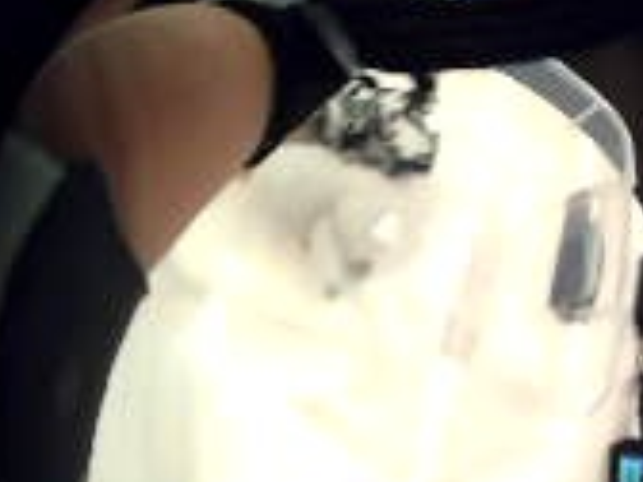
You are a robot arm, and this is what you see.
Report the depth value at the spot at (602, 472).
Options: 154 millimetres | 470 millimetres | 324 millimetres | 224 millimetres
224 millimetres
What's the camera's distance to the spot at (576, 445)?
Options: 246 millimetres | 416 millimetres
246 millimetres
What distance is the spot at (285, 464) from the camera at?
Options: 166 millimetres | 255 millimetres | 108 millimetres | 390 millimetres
255 millimetres
